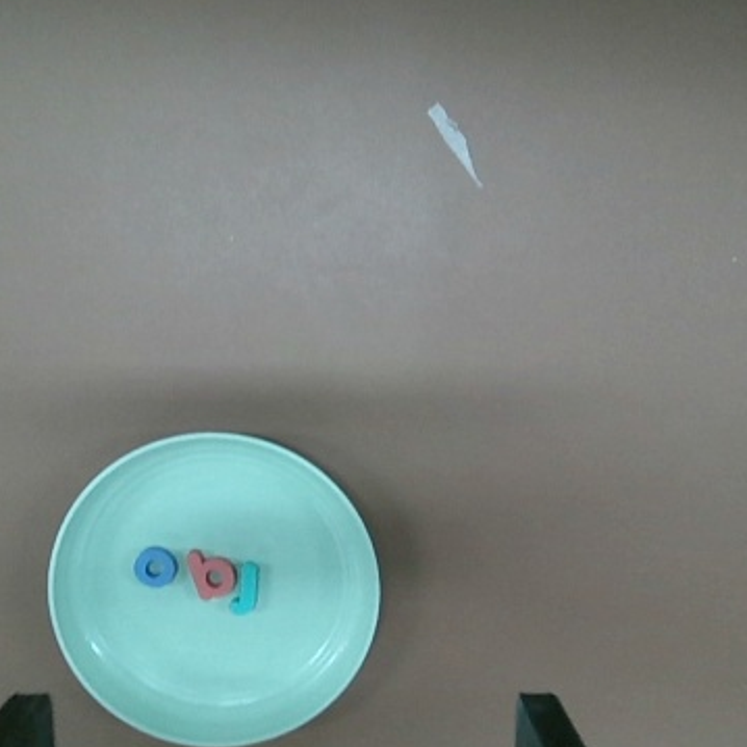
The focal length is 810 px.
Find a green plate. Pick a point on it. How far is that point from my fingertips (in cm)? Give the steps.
Where the fingertips would meet: pixel (286, 713), depth ≈ 16.4 cm
Green plate: pixel (190, 671), depth ≈ 51.4 cm
Forward = object depth − fingertip depth = 51.4 − 16.4 = 35.0 cm
Right of the fingertips ≈ -8.4 cm
Down from the fingertips ≈ 10.5 cm
Distance = √(forward² + right² + down²) = √(35.0² + (-8.4)² + 10.5²) = 37.5 cm
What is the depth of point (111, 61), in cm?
46.8
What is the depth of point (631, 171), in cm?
48.4
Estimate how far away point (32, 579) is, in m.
0.51
